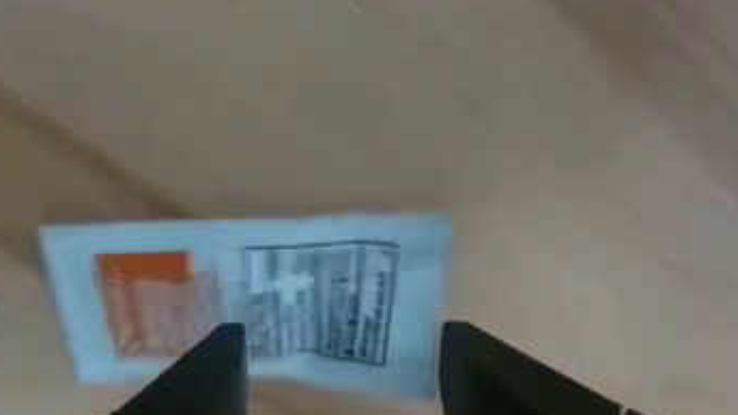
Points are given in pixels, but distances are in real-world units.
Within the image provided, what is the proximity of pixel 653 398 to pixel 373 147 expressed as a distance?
74mm

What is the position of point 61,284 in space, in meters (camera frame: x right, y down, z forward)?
(-0.050, 0.013, 0.108)

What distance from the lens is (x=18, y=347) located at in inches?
4.49

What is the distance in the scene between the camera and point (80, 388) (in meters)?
0.119

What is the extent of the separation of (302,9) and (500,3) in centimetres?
2.7

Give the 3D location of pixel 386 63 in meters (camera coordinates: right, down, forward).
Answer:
(0.002, -0.021, 0.102)

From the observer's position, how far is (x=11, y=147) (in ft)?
0.327

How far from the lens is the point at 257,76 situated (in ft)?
0.329

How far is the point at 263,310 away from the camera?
4.52 inches

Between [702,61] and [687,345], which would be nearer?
[702,61]

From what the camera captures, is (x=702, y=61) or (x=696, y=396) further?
(x=696, y=396)

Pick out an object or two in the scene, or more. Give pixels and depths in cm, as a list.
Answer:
- orange-printed packet (246,297): 11.3 cm

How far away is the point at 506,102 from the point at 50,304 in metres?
0.079

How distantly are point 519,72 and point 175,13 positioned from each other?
0.050m

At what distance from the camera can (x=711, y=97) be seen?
0.110 meters

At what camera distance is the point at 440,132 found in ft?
0.352

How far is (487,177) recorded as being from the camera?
0.111m
